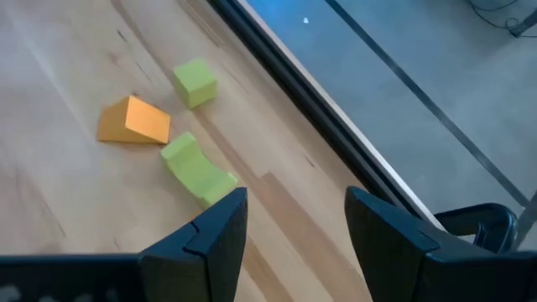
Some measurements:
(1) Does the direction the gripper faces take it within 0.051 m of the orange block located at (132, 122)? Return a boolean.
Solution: False
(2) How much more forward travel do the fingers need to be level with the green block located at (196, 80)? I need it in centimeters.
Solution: Approx. 15.7 cm
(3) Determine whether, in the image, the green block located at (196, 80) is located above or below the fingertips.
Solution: Above
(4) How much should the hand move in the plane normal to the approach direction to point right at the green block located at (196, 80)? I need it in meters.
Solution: Left 0.081 m, up 0.030 m
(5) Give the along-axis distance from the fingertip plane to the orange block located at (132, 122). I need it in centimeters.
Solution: Approx. 11.7 cm
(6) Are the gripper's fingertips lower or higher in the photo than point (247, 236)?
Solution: Higher
